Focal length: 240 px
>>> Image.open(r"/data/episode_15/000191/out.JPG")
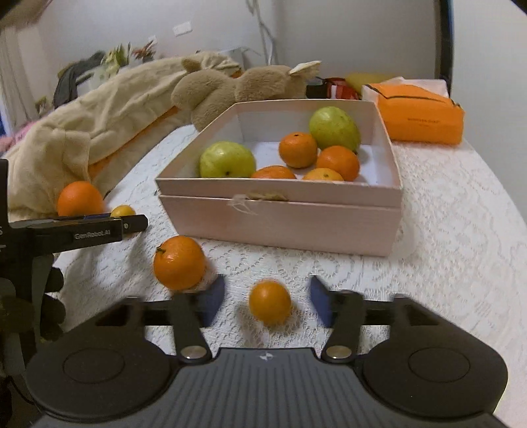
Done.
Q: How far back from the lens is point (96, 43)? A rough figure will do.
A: Estimated at 153 cm.
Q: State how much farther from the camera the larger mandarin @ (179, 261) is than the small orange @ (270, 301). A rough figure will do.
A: Something like 4 cm.
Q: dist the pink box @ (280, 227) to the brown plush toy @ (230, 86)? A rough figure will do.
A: Around 29 cm, point to point.
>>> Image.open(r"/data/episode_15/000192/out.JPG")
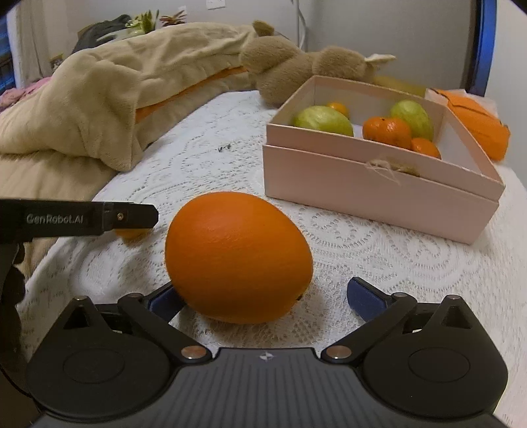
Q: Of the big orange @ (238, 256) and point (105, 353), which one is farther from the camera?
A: That would be the big orange @ (238, 256).
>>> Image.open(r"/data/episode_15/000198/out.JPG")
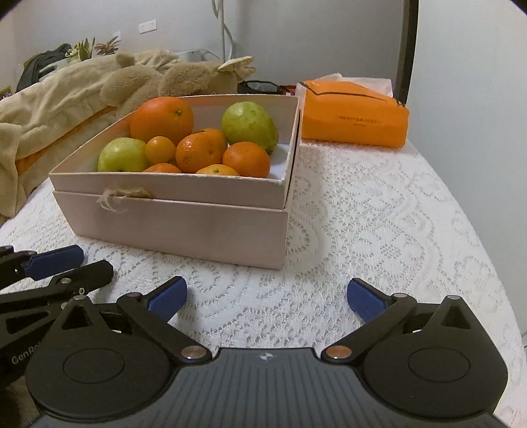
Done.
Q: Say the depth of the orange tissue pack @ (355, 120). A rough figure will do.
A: I'd say 29 cm.
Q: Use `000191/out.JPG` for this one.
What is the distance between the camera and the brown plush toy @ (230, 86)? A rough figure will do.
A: 36 cm.
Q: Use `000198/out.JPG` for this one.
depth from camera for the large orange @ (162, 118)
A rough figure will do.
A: It's roughly 22 cm from the lens.
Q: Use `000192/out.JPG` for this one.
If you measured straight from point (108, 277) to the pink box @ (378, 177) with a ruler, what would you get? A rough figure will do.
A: About 22 cm, straight-line.
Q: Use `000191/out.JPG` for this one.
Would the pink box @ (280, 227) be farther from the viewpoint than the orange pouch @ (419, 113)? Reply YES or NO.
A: NO.
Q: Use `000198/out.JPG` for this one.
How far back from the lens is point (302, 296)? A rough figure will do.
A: Roughly 15 cm from the viewpoint.
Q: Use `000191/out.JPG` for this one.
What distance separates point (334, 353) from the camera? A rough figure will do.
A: It's about 6 cm away.
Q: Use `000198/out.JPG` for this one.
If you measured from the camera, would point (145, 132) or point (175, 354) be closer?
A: Point (175, 354) is closest.
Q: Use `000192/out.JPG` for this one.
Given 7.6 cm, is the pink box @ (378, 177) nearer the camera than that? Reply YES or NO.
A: NO.
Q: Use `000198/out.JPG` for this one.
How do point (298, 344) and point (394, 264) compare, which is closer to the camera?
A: Point (298, 344).
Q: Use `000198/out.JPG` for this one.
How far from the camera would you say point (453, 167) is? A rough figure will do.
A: 49 cm, roughly.
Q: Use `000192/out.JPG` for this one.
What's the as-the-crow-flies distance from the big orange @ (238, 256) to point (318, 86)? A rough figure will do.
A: It comes to 30 cm.
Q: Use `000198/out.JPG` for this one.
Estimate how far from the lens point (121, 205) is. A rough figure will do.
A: Point (121, 205) sits about 14 cm away.
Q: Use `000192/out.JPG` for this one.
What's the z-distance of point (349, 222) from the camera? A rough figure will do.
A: Looks like 20 cm.
